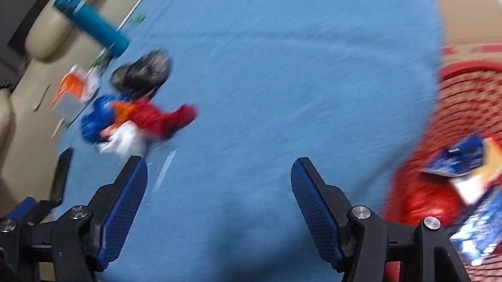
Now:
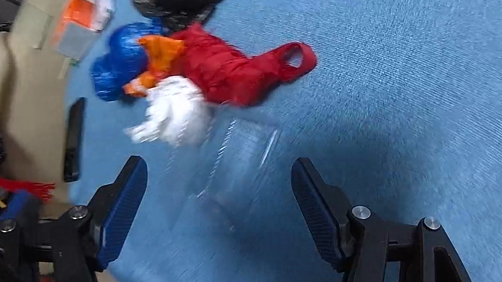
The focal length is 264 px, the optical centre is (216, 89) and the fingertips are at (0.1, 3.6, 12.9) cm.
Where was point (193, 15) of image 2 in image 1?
[145, 92]
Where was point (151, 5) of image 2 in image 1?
[121, 85]
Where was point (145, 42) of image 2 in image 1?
[115, 106]
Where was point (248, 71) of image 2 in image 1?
[160, 118]
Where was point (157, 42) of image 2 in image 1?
[121, 105]
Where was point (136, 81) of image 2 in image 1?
[108, 128]
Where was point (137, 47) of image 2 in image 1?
[110, 108]
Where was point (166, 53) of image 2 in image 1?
[125, 111]
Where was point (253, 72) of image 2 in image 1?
[162, 119]
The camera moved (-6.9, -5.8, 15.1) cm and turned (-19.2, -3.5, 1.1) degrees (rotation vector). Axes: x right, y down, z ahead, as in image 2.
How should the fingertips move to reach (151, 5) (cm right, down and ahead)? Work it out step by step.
Match in image 1: (121, 85)
Lens distortion: too large to triangulate
Estimated depth: about 26.6 cm
Right of the camera: about -6.9 cm
Down from the camera: about -9.0 cm
Offset = (right, down, depth) - fingertips = (-6.9, -9.0, 26.6) - (0.1, 3.6, 12.9) = (-7.0, -12.6, 13.7) cm
Between the fingers? no
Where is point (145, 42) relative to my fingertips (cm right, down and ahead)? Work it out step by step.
Match in image 1: (115, 106)
Lens distortion: too large to triangulate
Estimated depth: about 20.6 cm
Right of the camera: about -5.7 cm
Down from the camera: about -3.8 cm
Offset = (right, down, depth) - fingertips = (-5.7, -3.8, 20.6) - (0.1, 3.6, 12.9) = (-5.8, -7.4, 7.7) cm
Between the fingers? no
